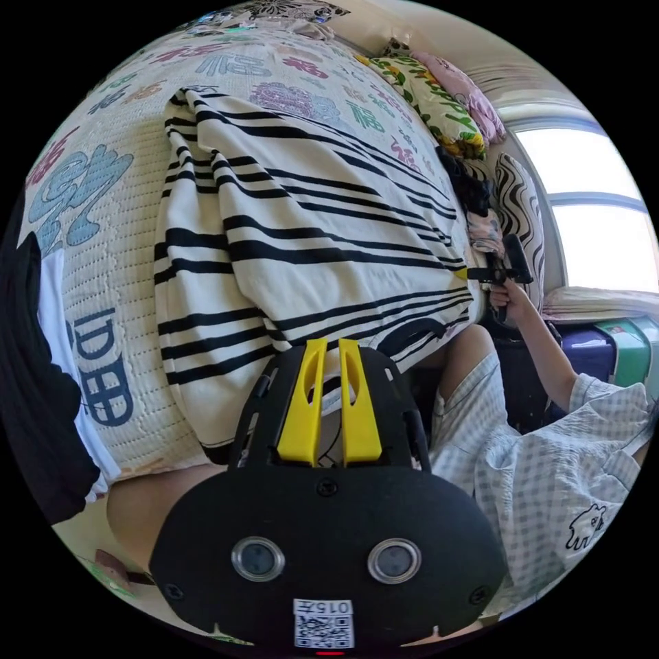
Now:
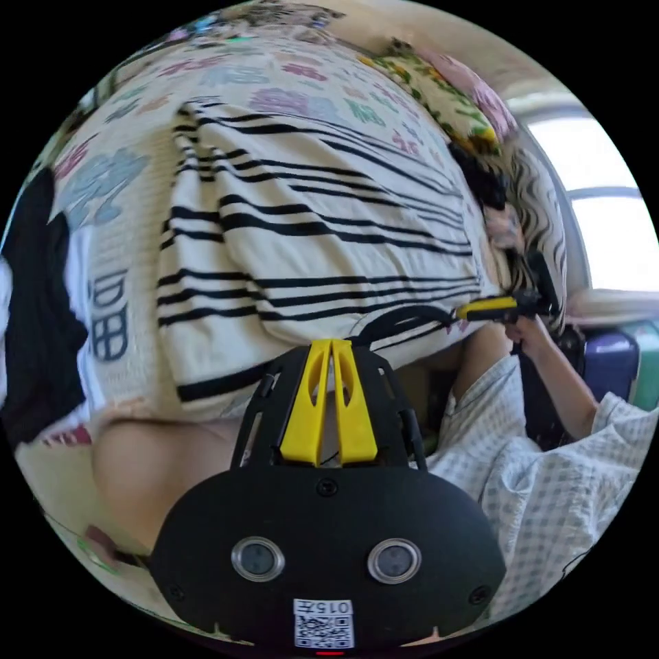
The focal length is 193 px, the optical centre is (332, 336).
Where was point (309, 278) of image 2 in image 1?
[324, 311]
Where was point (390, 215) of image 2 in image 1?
[394, 232]
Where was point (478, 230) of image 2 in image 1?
[462, 236]
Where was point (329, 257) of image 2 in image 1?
[341, 284]
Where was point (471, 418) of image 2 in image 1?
[461, 416]
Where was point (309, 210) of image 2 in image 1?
[322, 234]
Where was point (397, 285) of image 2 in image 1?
[400, 304]
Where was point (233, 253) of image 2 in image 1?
[244, 287]
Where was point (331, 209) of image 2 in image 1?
[342, 230]
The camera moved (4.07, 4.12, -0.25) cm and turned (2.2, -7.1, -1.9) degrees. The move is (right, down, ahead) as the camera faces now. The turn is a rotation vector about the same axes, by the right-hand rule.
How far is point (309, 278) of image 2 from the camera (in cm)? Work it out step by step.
In image 1: (324, 311)
Lens distortion: small
With the camera's turn undone = (324, 311) rotated by (-2.2, 7.1, 1.9) degrees = (349, 319)
Shift in y = 319 - 278 = 41 px
Pixels from centre = 319 - 336 = -17 px
Depth = (focal length · move down - pixels from centre · move ahead) / shift = (193 · 4.12 - (-17) · (-0.25)) / 41 = (795.16 - 4.25) / 41 = 790.91 / 41 = 19.3 cm
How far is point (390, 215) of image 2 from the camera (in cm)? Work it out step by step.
In image 1: (394, 232)
Lens distortion: too large to triangulate
Estimated depth ≈ 24.9 cm
